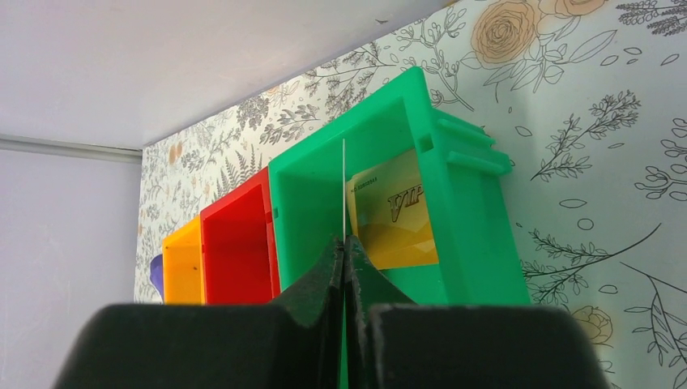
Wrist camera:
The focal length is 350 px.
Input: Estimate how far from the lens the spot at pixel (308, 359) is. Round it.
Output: 5 cm
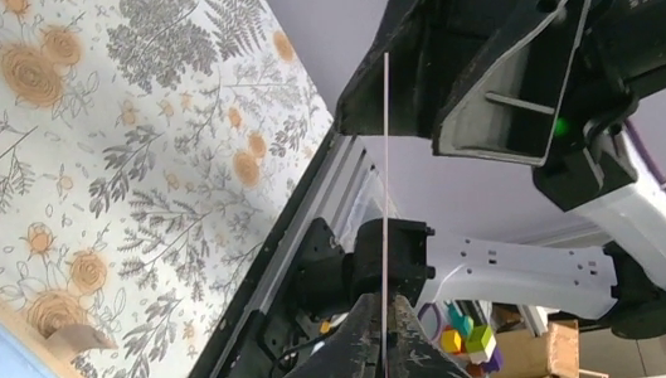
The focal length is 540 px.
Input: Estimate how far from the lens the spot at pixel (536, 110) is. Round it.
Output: 23 cm
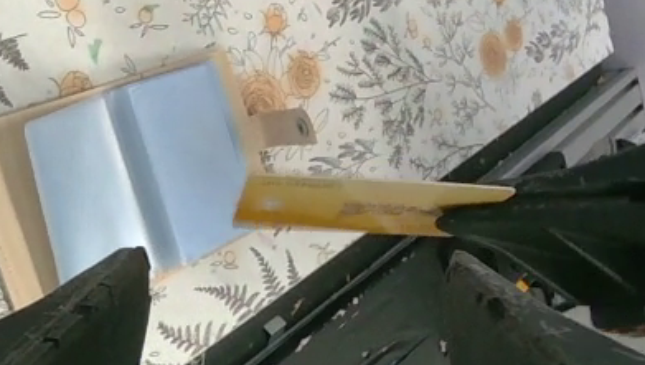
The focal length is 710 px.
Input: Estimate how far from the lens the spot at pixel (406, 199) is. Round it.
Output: 24 cm
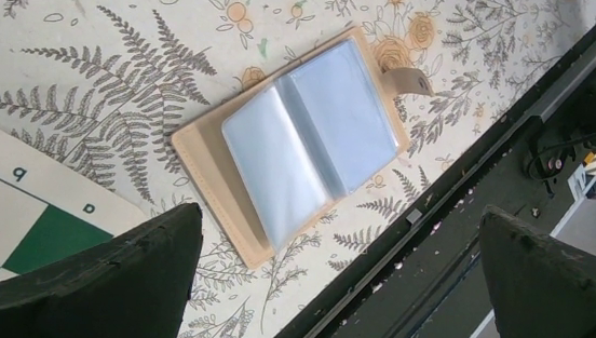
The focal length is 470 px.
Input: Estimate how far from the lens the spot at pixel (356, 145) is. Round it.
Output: 33 cm
